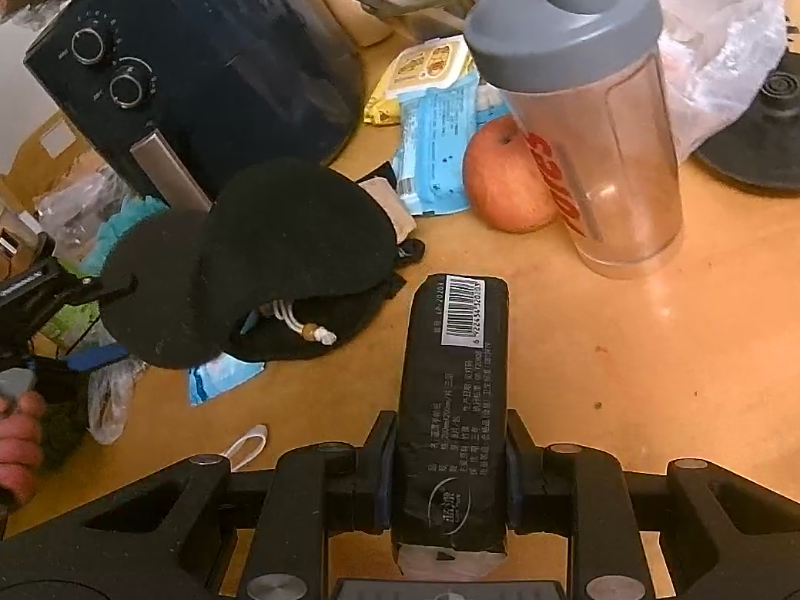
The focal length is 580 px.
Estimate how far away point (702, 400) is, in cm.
26.6
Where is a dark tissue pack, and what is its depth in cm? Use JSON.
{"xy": [449, 499], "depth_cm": 11.2}
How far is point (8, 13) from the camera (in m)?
0.32
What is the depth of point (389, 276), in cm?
38.5
